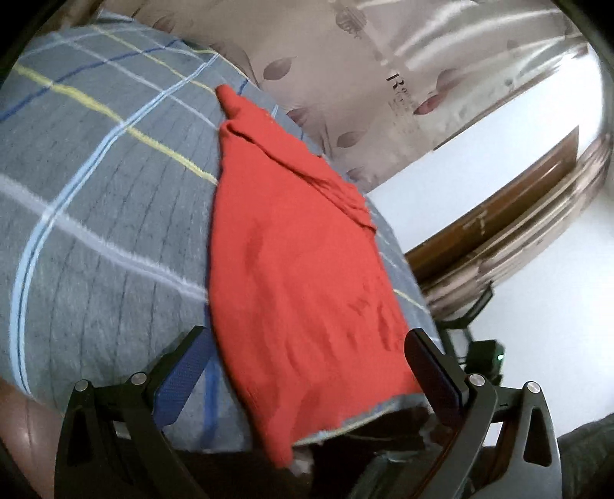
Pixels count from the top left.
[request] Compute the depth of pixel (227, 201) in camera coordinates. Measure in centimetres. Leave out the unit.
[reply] 18.5
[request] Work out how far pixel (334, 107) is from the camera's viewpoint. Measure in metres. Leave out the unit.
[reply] 0.539
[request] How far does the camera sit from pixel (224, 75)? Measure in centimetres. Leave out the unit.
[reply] 37.1
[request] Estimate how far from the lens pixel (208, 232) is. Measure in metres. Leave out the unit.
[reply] 0.158
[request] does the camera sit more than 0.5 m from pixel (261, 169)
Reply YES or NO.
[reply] NO
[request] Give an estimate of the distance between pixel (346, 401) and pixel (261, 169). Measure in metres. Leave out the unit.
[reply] 0.260
